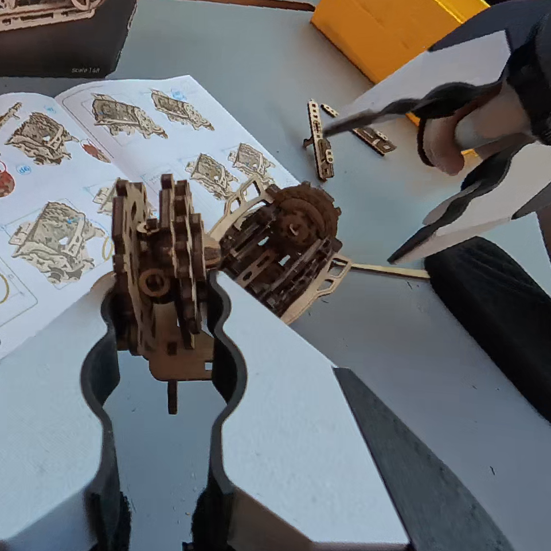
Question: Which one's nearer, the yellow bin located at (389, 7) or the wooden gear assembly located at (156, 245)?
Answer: wooden gear assembly

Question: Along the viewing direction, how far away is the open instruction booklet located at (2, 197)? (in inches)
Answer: 8.7

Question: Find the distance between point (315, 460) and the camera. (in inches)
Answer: 3.0

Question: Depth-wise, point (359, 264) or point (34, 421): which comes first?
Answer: point (34, 421)

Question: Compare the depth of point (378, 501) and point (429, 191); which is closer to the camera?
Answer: point (378, 501)

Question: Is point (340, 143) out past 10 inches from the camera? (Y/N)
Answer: Y

